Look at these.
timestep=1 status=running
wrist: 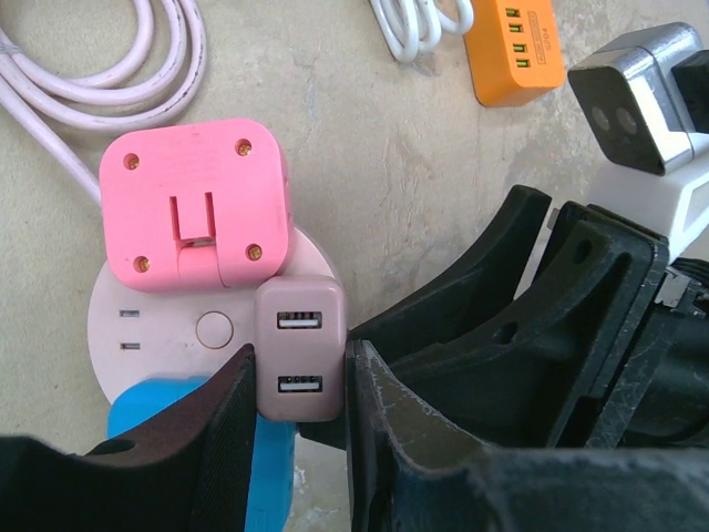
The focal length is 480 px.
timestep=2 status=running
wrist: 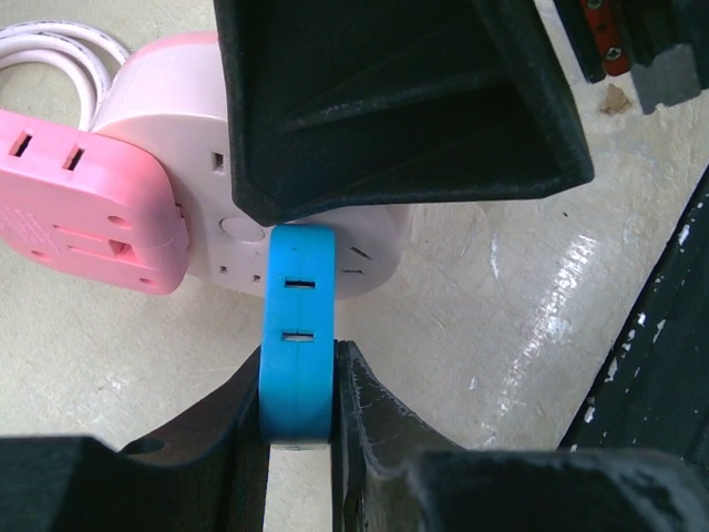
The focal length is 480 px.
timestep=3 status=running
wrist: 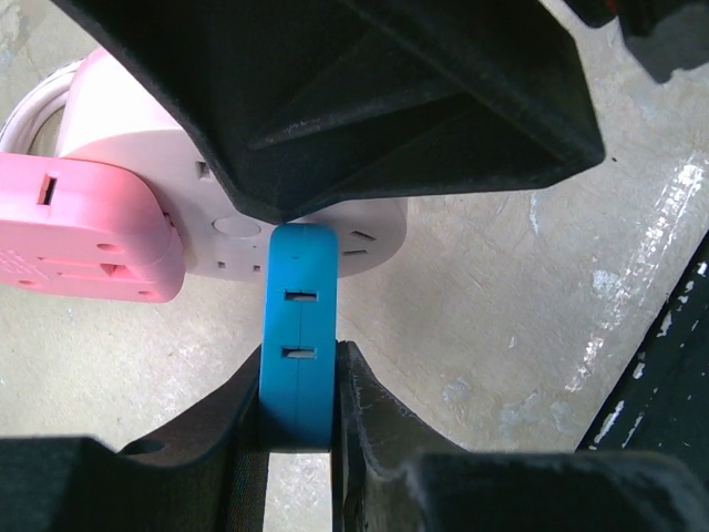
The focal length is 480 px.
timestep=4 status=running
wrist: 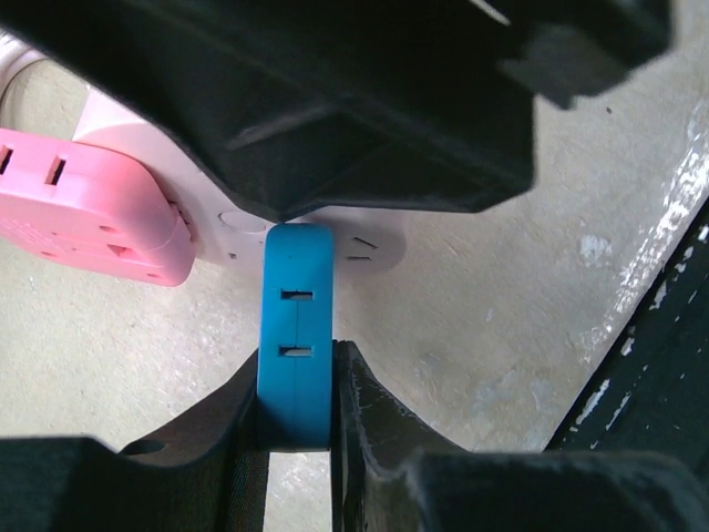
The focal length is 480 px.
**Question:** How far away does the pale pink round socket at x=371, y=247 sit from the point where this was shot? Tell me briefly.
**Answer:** 0.131 meters.

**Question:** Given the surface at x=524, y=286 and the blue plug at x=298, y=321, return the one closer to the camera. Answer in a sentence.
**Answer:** The blue plug at x=298, y=321 is nearer the lens.

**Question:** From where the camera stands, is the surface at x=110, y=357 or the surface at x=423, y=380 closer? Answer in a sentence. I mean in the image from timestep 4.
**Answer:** The surface at x=423, y=380 sits closer.

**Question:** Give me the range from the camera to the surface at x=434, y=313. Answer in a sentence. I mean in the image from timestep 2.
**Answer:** It's 0.208 meters away.

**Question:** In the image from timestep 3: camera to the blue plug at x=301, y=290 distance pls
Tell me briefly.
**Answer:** Close to 0.110 meters.

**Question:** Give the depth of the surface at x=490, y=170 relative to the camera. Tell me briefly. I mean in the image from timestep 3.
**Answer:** About 0.068 meters from the camera.

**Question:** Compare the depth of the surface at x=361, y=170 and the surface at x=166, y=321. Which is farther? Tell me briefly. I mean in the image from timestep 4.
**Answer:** Probably the surface at x=166, y=321.

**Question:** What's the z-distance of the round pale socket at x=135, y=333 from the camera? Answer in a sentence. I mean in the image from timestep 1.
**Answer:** The camera is 0.169 meters from the round pale socket at x=135, y=333.

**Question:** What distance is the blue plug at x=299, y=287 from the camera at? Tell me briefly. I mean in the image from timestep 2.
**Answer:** 0.113 meters from the camera.

